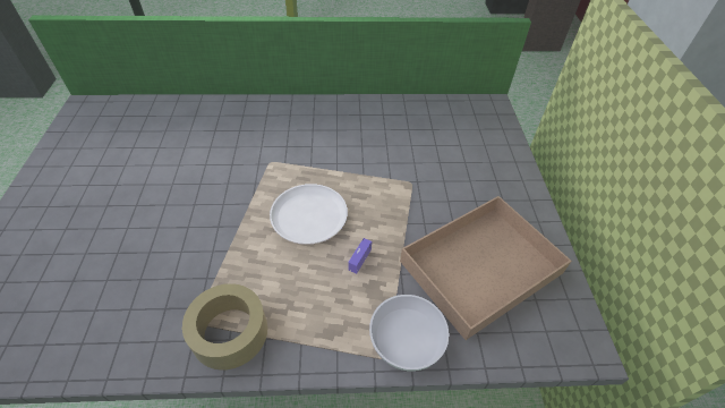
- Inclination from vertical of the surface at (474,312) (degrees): 90
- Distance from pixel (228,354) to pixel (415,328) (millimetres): 277
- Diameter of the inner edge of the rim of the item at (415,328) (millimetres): 112
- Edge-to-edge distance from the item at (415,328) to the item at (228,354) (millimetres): 156
